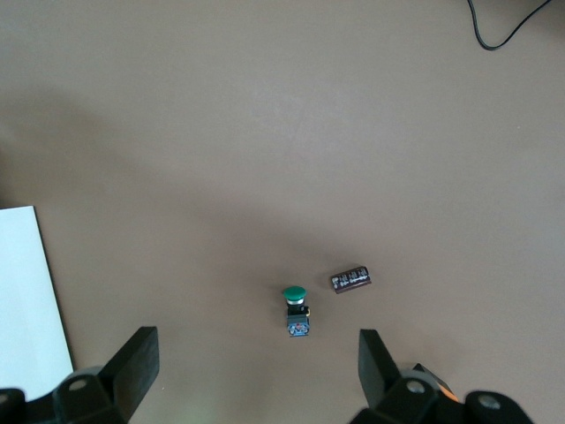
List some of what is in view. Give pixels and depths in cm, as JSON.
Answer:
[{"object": "green button", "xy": [297, 312], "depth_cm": 57.7}, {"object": "small dark cylinder", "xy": [351, 279], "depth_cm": 56.2}]

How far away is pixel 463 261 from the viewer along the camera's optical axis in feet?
1.884

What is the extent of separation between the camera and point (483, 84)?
532 mm

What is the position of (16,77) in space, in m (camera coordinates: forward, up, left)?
(0.556, 0.223, 0.440)

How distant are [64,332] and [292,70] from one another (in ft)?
2.013

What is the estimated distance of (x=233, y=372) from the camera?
61.9 cm

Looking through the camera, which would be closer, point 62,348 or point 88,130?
point 88,130

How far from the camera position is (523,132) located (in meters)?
0.540

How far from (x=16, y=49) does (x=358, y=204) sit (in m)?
0.611

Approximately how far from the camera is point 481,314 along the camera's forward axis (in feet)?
1.924

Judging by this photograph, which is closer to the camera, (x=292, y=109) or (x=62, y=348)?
(x=292, y=109)

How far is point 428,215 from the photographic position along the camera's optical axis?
565mm

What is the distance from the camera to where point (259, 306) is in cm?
59.9

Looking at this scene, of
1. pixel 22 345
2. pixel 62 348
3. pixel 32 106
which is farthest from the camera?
pixel 62 348

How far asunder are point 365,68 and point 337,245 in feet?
0.942

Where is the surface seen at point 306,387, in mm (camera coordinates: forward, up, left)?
(619, -317, -40)

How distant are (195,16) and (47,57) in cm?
25.3

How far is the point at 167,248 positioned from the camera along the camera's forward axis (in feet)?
1.934
